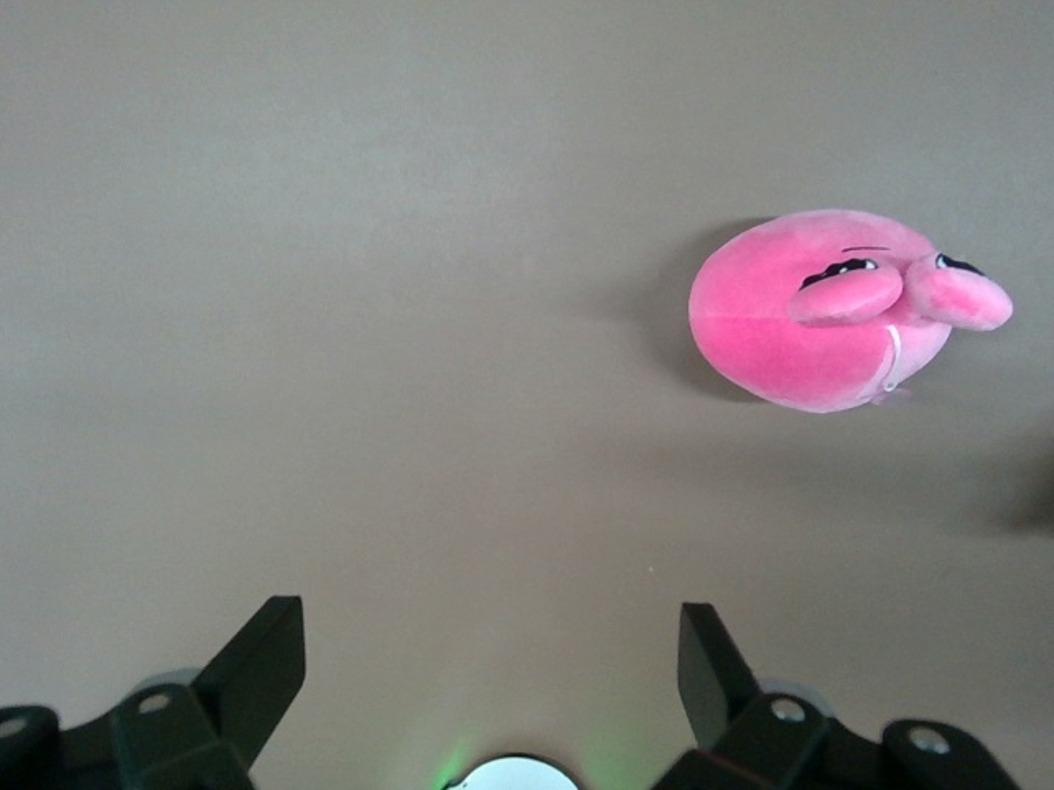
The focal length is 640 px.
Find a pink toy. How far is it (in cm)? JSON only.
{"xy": [817, 308], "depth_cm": 38.0}
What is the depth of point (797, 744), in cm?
9.8
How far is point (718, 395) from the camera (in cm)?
58.0
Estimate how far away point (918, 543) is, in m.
0.59
